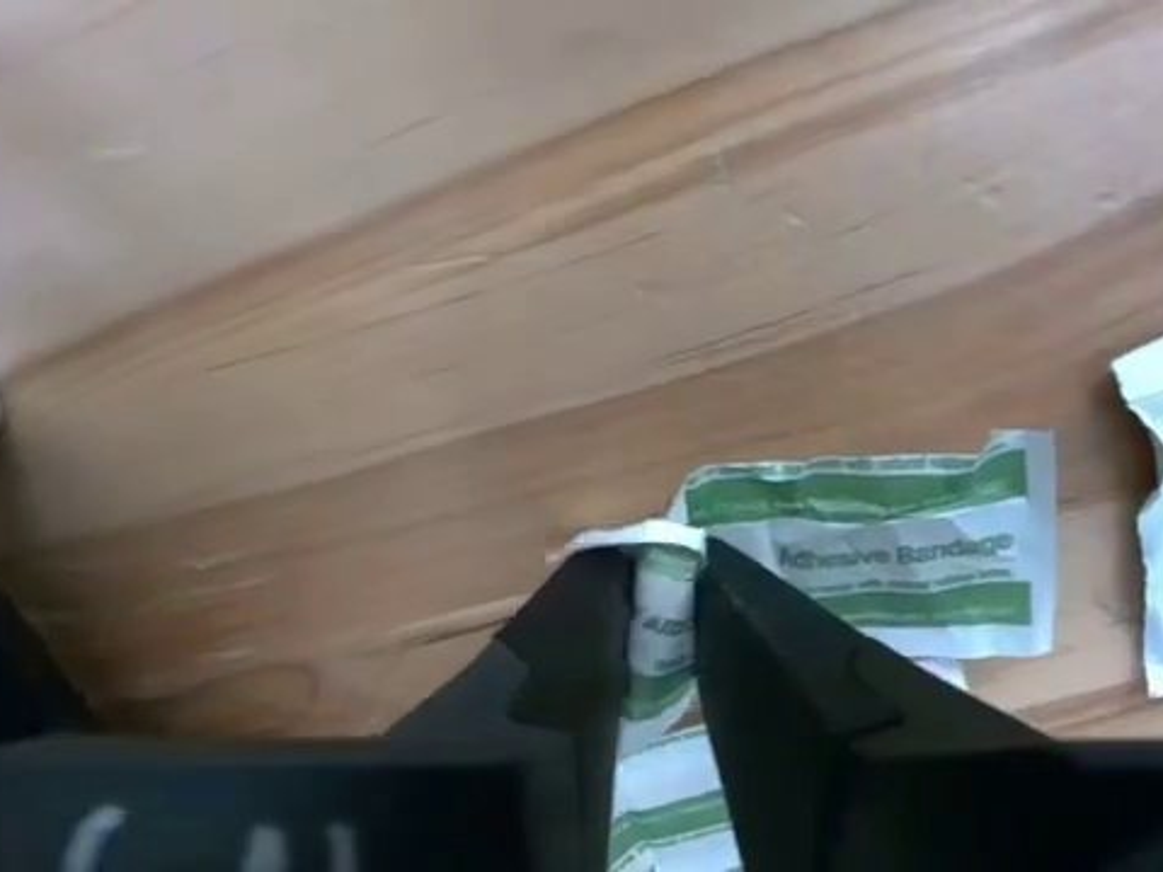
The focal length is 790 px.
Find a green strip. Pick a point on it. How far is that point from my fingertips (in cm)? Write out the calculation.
Where the fingertips would meet: pixel (661, 579), depth ~ 11.0 cm
Green strip: pixel (759, 492), depth ~ 9.4 cm
Forward = object depth - fingertip depth = 9.4 - 11.0 = -1.6 cm
Right of the fingertips ~ 1.0 cm
Down from the fingertips ~ -1.3 cm
Distance = sqrt(forward**2 + right**2 + down**2) = sqrt((-1.6)**2 + 1.0**2 + (-1.3)**2) = 2.3 cm
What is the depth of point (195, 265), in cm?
8.3
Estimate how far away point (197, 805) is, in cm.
3.4
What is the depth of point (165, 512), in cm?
9.7
